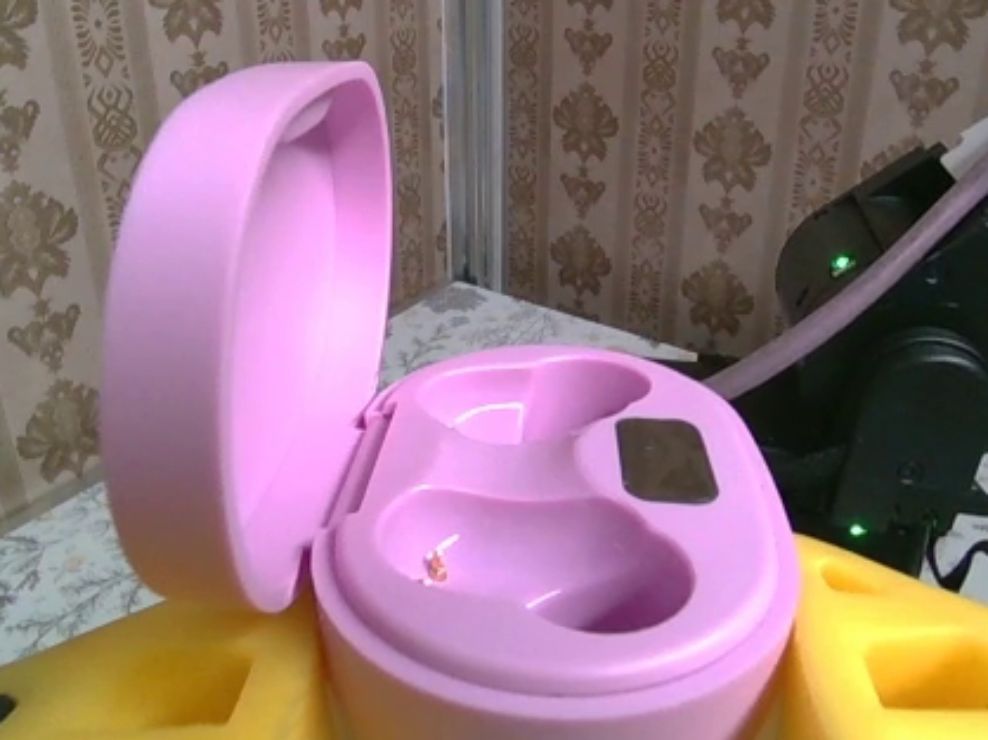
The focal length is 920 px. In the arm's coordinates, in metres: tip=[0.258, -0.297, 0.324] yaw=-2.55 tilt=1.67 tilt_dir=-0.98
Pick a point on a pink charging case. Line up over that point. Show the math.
Pink charging case: at (563, 568)
Where the gripper would land: (552, 586)
Error right in the picture ≈ 0.001 m
Error up in the picture ≈ -0.013 m
Picture right, in the arm's axes = (cos(yaw), sin(yaw)) = (cos(-2.55), sin(-2.55)) = (-0.830, -0.558)
Picture up, in the arm's axes = (-sin(yaw), cos(yaw)) = (0.558, -0.830)
Move = error right × picture right + error up × picture up = 0.001 × (-0.830, -0.558) + (-0.013) × (0.558, -0.830) = (-0.008, 0.010) m
New position = tip + move = (0.258, -0.297) + (-0.008, 0.010) = (0.250, -0.287) m
Length of the move = √((-0.008)² + 0.010²) = 0.013 m
Lined up before the move (within 0.02 m)? 0.013 < 0.02, so yes
